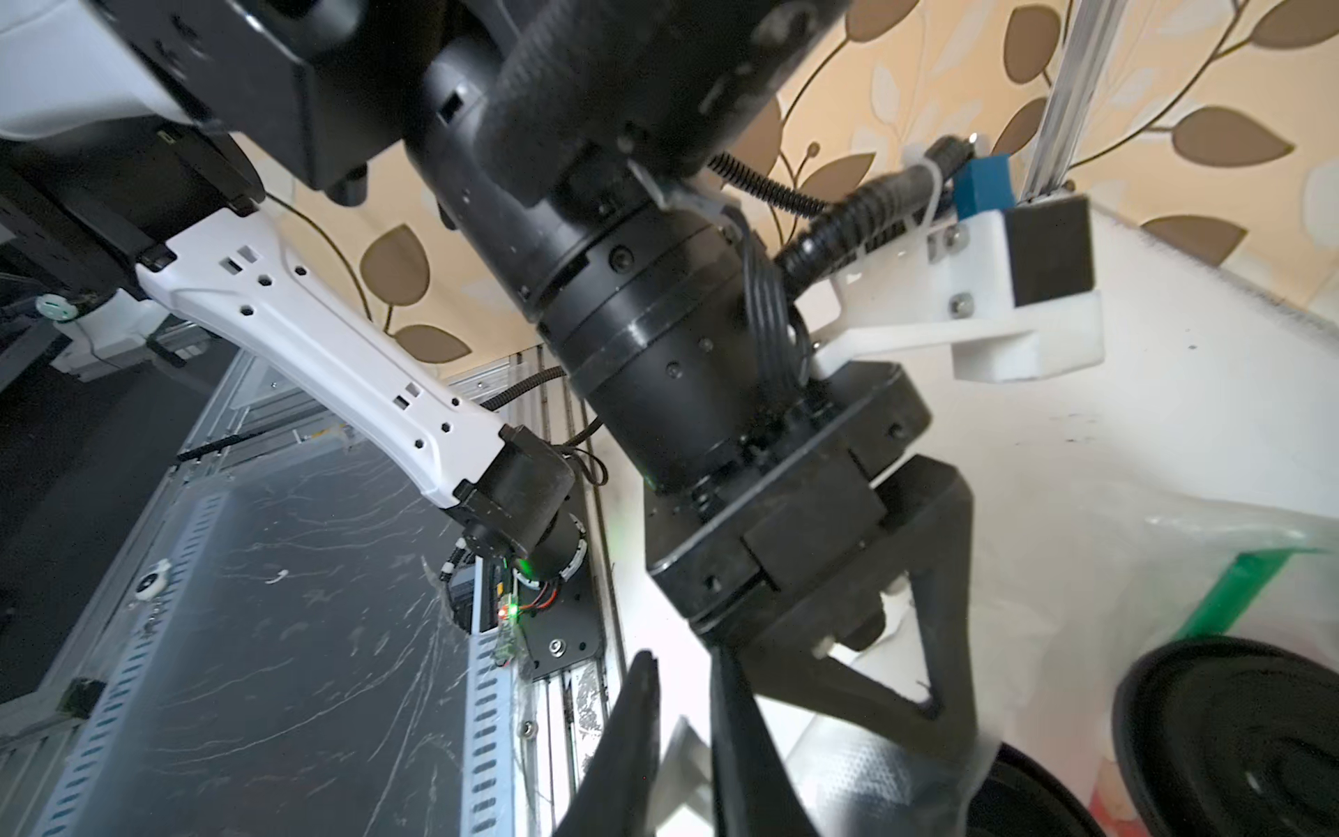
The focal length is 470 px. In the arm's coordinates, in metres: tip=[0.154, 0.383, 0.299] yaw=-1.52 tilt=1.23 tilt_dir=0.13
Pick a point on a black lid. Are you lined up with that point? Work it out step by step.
Black lid: pixel (1224, 716)
Going straight down, the gripper lands at: (777, 819)
Error right in the picture ≈ 0.160 m
Error up in the picture ≈ 0.010 m
Picture right, in the arm's axes = (cos(yaw), sin(yaw)) = (cos(-1.52), sin(-1.52)) = (0.051, -0.999)
Picture up, in the arm's axes = (-sin(yaw), cos(yaw)) = (0.999, 0.051)
Move = error right · picture right + error up · picture up = 0.160 · (0.051, -0.999) + 0.010 · (0.999, 0.051) = (0.018, -0.159) m
New position = tip + move = (0.154, 0.383) + (0.018, -0.159) = (0.172, 0.224) m
Distance to move = √(0.018² + (-0.159)²) = 0.160 m
Lined up (within 0.02 m)? 0.160 ≥ 0.02, so no
